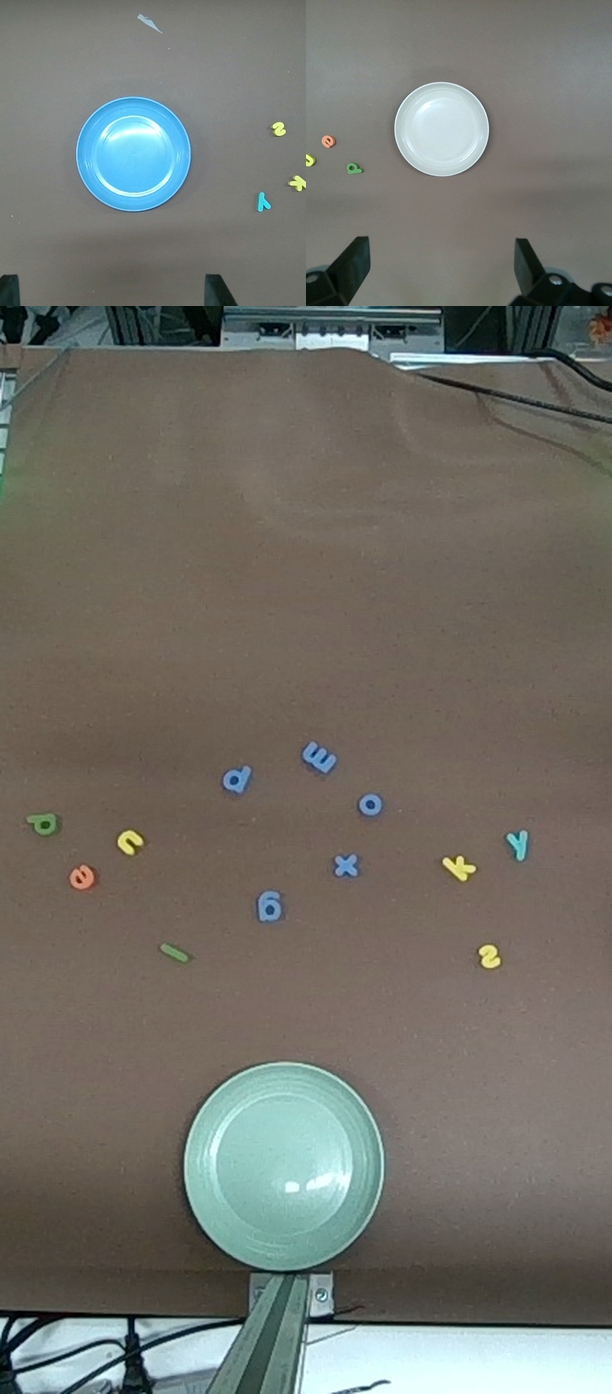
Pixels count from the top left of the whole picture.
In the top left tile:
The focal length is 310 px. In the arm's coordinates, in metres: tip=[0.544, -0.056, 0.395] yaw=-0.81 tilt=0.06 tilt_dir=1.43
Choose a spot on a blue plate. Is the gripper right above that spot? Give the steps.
Blue plate: pixel (134, 152)
Spot straight below the gripper: (136, 189)
Gap right in the image ≈ -0.004 m
Gap up in the image ≈ 0.066 m
Image right, in the arm's axes = (cos(yaw), sin(yaw)) = (cos(-0.81), sin(-0.81)) = (0.689, -0.724)
Image up, in the arm's axes = (-sin(yaw), cos(yaw)) = (0.724, 0.689)
Move = gap right × image right + gap up × image up = -0.004 × (0.689, -0.724) + 0.066 × (0.724, 0.689) = (0.045, 0.048) m
Goal = tip + move = (0.544, -0.056) + (0.045, 0.048) = (0.589, -0.008) m
Length of the move = √(0.045² + 0.048²) = 0.066 m
Lined up (within 0.02 m)? 0.066 ≥ 0.02, so no
